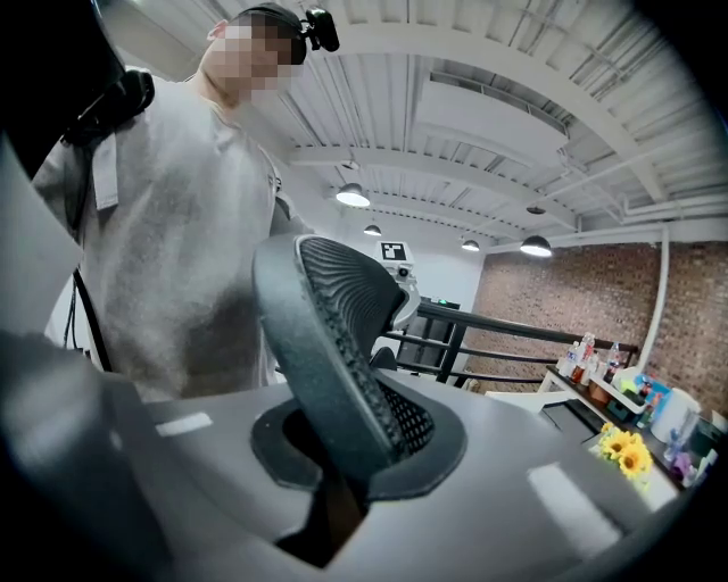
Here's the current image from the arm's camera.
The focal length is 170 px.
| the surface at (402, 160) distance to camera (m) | 2.26 |
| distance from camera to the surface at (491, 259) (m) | 5.08 |
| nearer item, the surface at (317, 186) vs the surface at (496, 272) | surface at (317, 186) |
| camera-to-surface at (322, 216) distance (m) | 4.54 |
